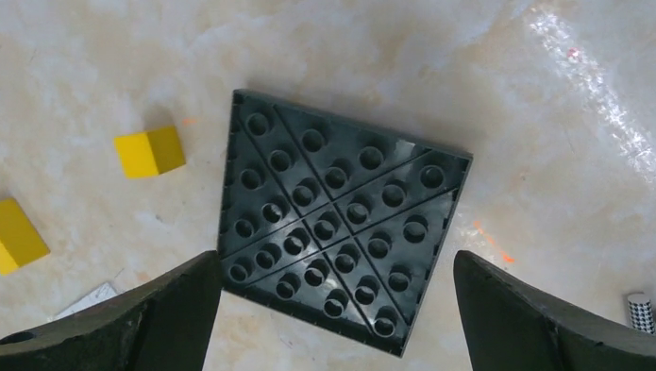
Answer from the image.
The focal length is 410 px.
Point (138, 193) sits 27.9 cm from the camera.
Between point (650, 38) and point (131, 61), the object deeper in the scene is point (131, 61).
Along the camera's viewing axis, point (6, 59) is 27.9 cm out.
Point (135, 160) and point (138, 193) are 4.9 cm apart.
